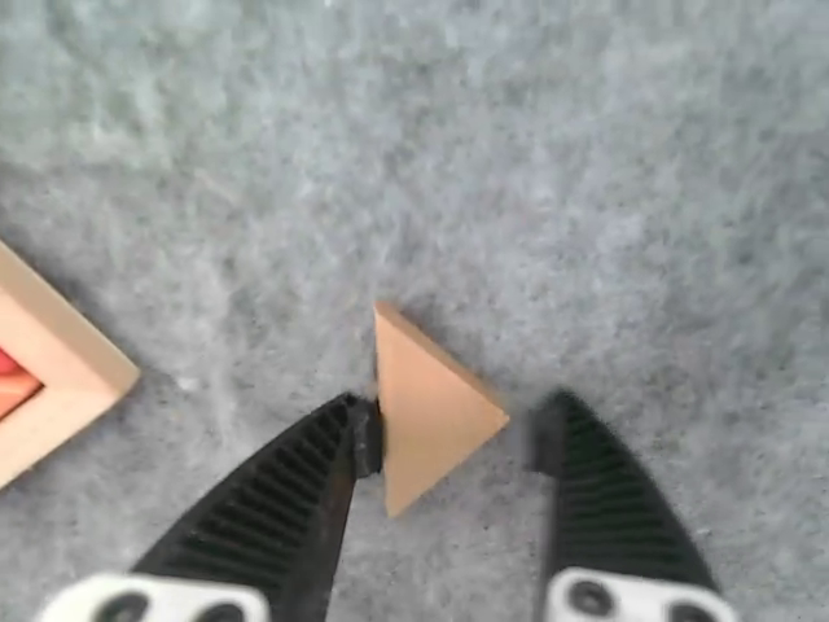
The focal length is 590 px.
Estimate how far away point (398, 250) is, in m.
0.10
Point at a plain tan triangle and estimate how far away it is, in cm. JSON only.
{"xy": [428, 403], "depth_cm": 11.1}
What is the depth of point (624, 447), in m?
0.10
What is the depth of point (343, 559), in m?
0.14
